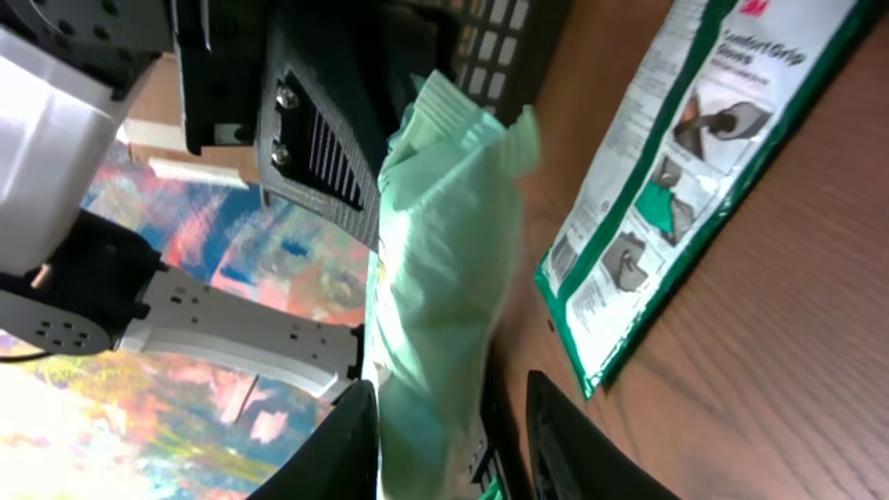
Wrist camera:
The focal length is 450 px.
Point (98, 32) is 310 mm above the table.
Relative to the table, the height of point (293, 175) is 219 mm.
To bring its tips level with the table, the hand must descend 177 mm.
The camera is 206 mm above the table.
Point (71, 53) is 328 mm above the table.
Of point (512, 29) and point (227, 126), point (227, 126) is higher.
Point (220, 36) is 244 mm above the table.
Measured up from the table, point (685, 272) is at 0 mm.
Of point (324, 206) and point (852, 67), point (324, 206) is higher.
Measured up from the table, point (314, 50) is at 217 mm.
